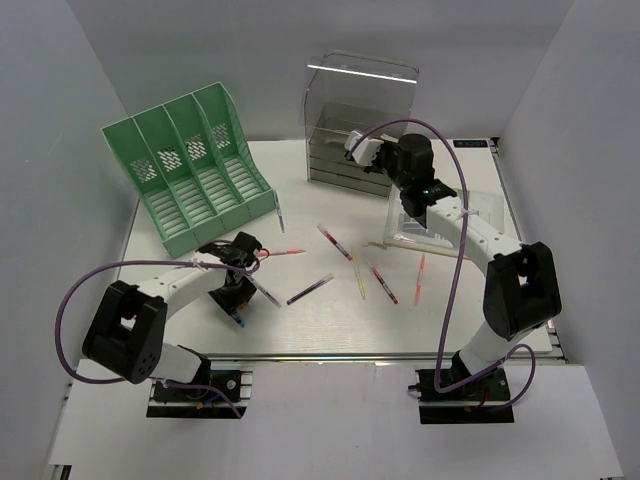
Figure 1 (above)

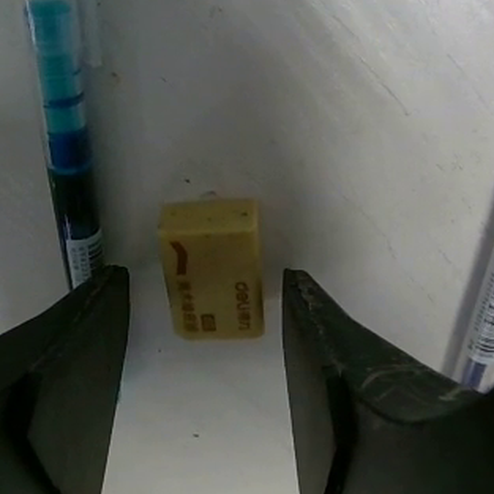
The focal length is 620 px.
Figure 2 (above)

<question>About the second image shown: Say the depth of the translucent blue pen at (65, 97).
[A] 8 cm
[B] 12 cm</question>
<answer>B</answer>
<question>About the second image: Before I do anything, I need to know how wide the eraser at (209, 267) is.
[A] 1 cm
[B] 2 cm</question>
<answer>B</answer>
